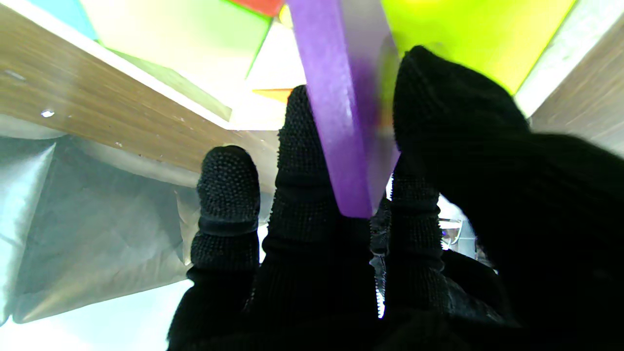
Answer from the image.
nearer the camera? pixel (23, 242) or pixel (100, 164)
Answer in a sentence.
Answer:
It looks like pixel (23, 242) is nearer.
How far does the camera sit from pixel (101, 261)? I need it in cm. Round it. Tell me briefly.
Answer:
Estimated at 38 centimetres.
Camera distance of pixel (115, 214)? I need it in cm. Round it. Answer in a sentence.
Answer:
That's 40 centimetres.
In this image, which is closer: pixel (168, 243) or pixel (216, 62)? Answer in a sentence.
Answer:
Pixel (216, 62) is in front.
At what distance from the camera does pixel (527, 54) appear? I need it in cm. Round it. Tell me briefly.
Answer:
Roughly 7 centimetres from the viewpoint.
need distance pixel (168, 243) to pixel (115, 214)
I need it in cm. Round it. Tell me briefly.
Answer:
Approximately 14 centimetres.
